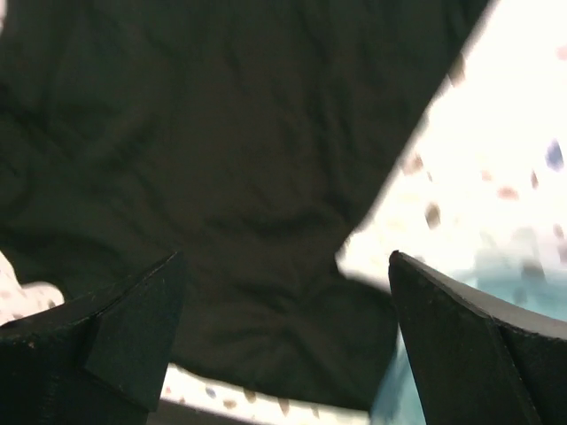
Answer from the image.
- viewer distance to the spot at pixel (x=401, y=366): 0.341 m
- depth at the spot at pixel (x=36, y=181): 0.398 m
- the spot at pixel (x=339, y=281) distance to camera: 0.338 m
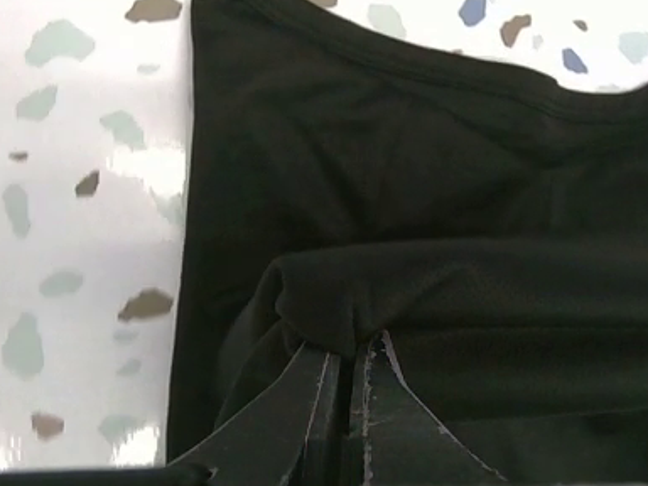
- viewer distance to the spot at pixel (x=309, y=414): 0.094 m
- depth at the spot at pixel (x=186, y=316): 0.247 m
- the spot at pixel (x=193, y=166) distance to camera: 0.245 m
